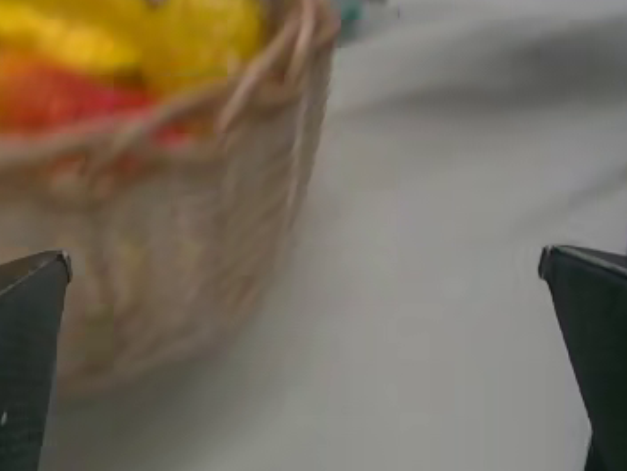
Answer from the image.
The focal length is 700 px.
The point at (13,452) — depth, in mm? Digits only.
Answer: 73
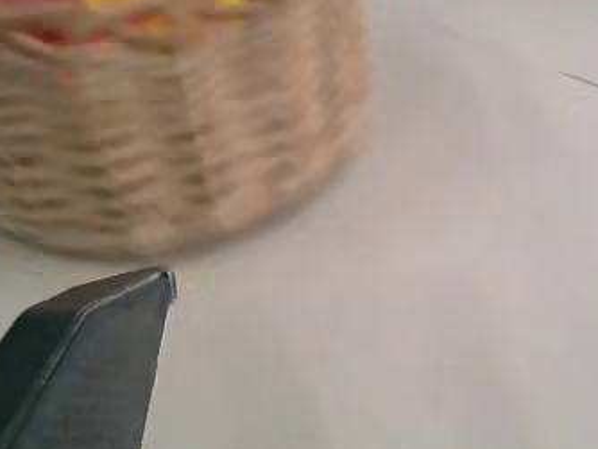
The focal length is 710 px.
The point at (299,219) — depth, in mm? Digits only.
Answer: 298
